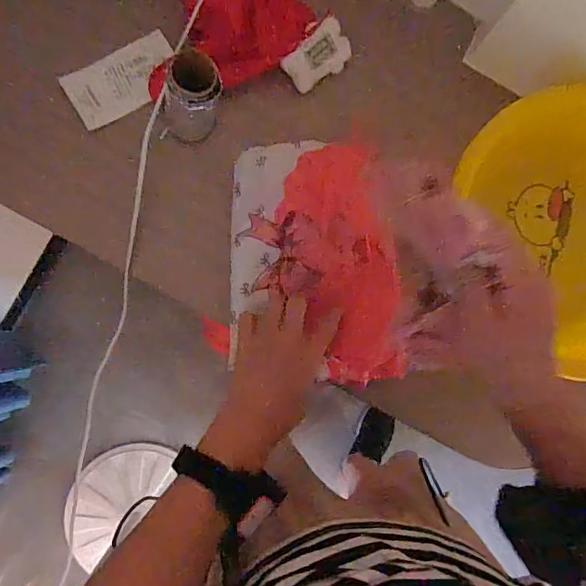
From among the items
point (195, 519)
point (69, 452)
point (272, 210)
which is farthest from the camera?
point (69, 452)

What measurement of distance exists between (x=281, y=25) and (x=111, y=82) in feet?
0.664

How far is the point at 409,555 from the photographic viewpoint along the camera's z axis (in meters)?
0.369

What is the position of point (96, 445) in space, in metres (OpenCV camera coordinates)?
(-0.520, 0.404, 1.240)

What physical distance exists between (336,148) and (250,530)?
0.392m

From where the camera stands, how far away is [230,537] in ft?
1.286

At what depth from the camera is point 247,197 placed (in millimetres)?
511

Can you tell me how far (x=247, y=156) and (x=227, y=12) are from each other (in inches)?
6.78

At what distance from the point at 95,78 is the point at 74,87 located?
0.025 m

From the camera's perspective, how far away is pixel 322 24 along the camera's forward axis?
515mm

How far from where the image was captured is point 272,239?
0.512 m

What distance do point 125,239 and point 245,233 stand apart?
0.586 m

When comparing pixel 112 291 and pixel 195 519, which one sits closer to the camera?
pixel 195 519

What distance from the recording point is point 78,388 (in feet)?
4.004

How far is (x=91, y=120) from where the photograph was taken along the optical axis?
519 mm

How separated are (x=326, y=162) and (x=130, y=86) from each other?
235 millimetres

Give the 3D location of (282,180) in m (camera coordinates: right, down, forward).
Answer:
(-0.011, -0.118, 0.504)

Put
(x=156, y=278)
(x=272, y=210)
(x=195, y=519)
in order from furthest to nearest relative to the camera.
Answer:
(x=156, y=278), (x=272, y=210), (x=195, y=519)

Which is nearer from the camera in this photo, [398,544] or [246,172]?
[398,544]

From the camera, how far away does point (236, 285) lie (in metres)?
0.520

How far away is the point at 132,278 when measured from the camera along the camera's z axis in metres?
0.983

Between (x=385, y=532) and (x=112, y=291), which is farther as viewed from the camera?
(x=112, y=291)

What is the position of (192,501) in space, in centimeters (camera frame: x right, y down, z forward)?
(-8.0, 16.7, 37.5)
